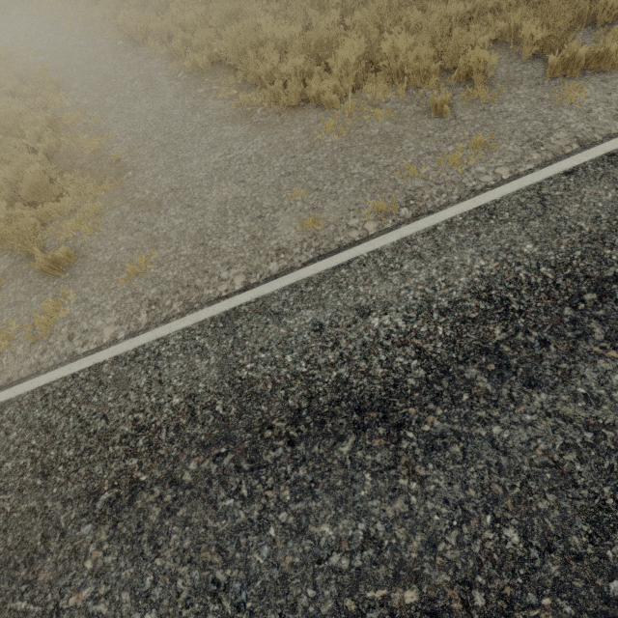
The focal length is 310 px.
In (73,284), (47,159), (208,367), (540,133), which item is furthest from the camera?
(47,159)

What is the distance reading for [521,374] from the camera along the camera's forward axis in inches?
112

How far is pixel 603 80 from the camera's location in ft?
15.6

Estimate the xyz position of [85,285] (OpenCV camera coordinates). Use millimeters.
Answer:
(-3586, -380, 4957)

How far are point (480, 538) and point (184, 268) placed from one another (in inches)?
181

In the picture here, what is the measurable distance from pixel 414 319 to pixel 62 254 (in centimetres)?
556

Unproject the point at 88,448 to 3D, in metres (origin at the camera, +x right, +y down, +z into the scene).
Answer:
(-2.42, 1.53, 3.39)

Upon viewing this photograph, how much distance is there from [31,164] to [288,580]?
9.22 metres

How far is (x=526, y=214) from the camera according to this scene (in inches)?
146

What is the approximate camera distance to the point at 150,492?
3.02m

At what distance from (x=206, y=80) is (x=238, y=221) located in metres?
5.56

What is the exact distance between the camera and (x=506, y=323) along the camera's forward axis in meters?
3.10

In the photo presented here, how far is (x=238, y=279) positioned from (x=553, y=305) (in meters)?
3.68

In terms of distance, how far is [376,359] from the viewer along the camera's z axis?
10.5 feet

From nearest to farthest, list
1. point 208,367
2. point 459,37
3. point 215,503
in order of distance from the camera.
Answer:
point 215,503, point 208,367, point 459,37

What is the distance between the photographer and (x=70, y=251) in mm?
5188

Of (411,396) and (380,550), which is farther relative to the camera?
(411,396)

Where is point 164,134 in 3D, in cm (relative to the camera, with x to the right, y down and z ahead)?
(-330, -398, 705)

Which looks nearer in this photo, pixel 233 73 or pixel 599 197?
pixel 599 197

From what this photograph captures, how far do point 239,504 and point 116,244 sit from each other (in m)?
4.63

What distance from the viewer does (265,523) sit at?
2.68m

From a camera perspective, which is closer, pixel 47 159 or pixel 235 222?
pixel 235 222

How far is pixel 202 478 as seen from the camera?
298 centimetres
